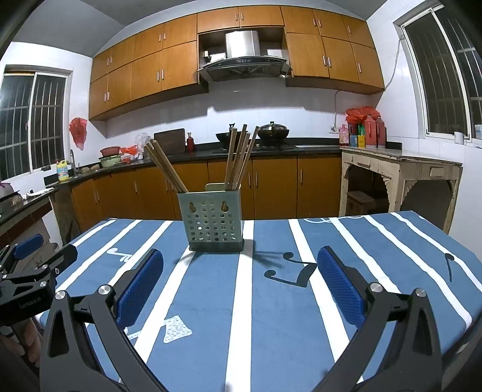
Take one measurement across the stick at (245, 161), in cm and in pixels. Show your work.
True size ≈ 12.9 cm
Opposite edges: (236, 189), (258, 126)
Size in the image = sqrt((258 - 236)^2 + (189 - 126)^2) = 67 px
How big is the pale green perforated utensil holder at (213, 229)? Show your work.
True size ≈ 16.0 cm
Opposite edges: (207, 184), (213, 251)
Size in the image = sqrt((213 - 207)^2 + (251 - 184)^2) = 67 px
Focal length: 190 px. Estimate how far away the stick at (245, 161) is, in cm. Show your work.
Distance from the camera = focal length * true size / size in the image = 190 * 12.9 / 67 = 36.6 cm
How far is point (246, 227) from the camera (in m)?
0.527
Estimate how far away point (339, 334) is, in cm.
17.3
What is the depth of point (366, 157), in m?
0.991
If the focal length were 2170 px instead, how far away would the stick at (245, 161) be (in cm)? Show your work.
Distance from the camera = focal length * true size / size in the image = 2170 * 12.9 / 67 = 417.8 cm
